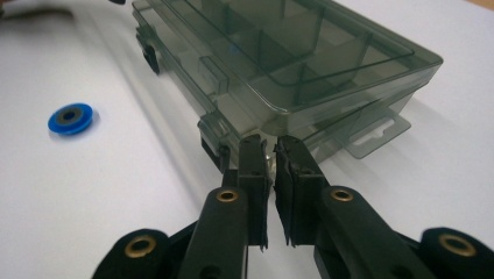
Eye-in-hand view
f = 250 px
The blue disc is roughly 2.8 cm across.
In this image, the depth of the blue disc is roughly 17.4 cm.
